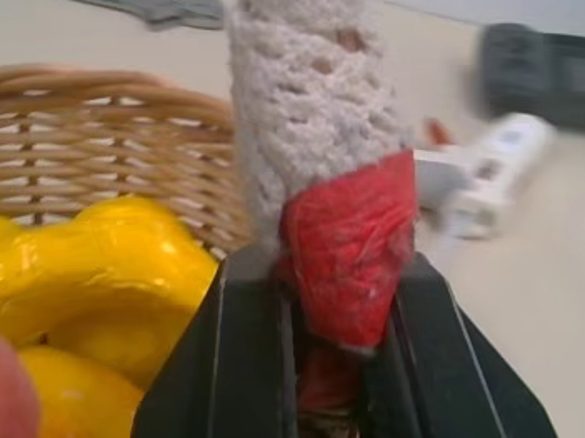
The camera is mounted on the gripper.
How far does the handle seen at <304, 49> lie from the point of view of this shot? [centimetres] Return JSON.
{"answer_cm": 7}
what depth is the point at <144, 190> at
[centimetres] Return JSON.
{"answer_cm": 24}
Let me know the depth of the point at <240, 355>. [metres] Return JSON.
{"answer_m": 0.06}
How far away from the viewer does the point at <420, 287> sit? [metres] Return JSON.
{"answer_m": 0.07}
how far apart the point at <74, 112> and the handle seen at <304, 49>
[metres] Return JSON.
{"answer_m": 0.18}
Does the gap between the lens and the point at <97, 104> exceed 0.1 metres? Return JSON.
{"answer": true}
